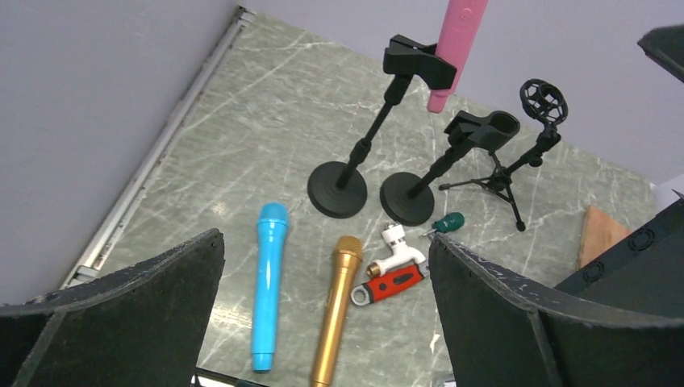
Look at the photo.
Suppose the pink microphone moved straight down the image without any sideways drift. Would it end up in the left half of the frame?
No
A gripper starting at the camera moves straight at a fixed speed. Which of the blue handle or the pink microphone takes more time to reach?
The blue handle
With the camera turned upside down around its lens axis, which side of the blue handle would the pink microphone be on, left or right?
Left
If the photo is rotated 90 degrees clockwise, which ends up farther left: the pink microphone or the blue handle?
The blue handle
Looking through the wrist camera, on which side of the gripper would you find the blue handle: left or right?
Left
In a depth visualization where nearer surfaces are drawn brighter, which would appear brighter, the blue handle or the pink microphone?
The pink microphone
